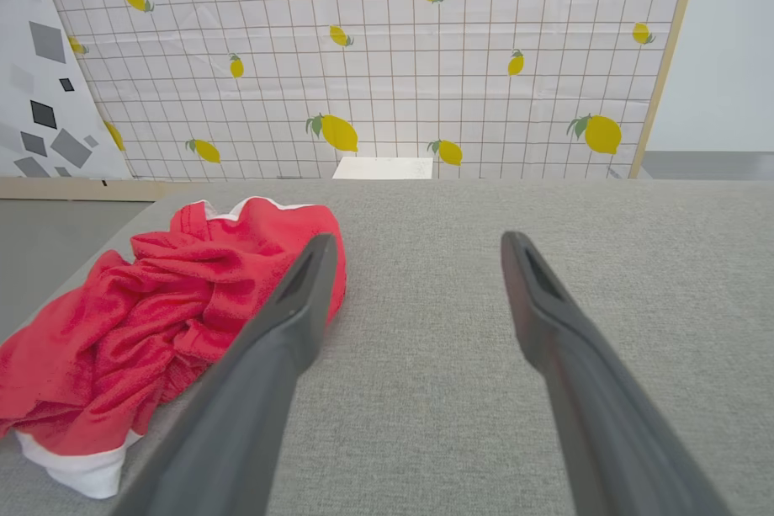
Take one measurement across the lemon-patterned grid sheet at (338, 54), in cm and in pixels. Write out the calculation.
Physical span ~ 125.3 cm
Edge pixels: (76, 54), (662, 54)
Apparent span = 662 - 76 = 586 px
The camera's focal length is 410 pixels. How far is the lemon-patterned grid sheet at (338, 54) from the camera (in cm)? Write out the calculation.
Distance = focal length * physical span / apparent span = 410 * 125.3 / 586 = 87.7 cm
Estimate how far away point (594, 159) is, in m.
0.94
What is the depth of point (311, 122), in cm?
95.1
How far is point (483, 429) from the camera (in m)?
0.22
